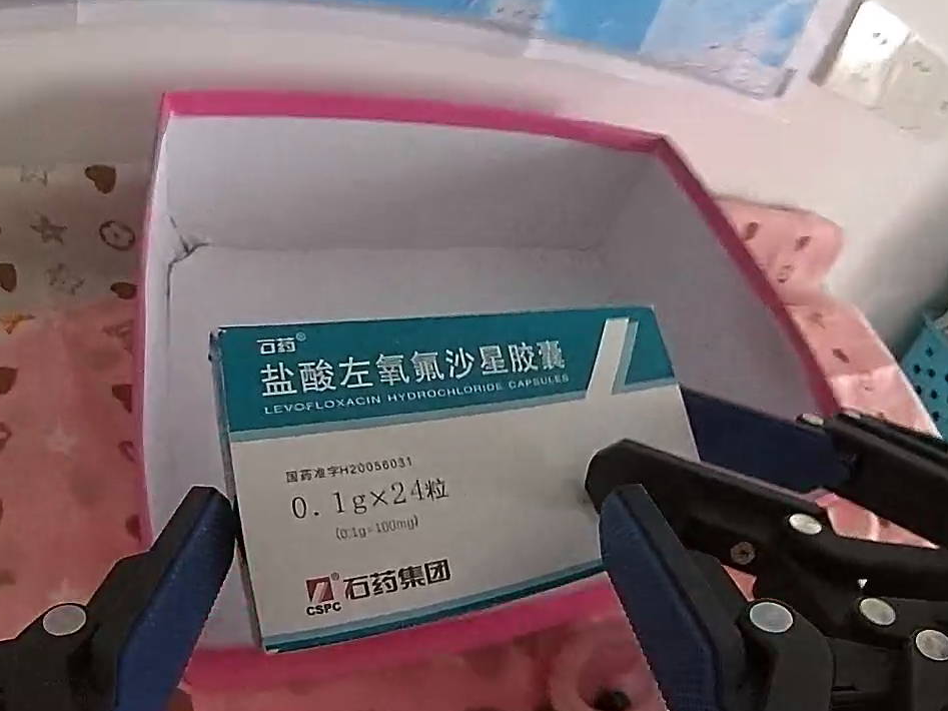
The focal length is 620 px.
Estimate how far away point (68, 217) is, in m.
0.293
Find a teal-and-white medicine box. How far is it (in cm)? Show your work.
Location: (407, 467)
Edge pixels: (433, 317), (488, 606)
Size in pixels = √((488 − 433)² + (606 − 317)²) = 294 px
Real size ≈ 6.3 cm
Depth = focal length × real size / size in pixels = 620 × 6.3 / 294 = 13.3 cm
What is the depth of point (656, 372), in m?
0.154
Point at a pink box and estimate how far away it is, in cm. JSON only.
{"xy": [285, 204], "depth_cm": 32.5}
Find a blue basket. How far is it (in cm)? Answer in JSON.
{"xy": [930, 368], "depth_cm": 72.4}
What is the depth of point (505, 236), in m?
0.392
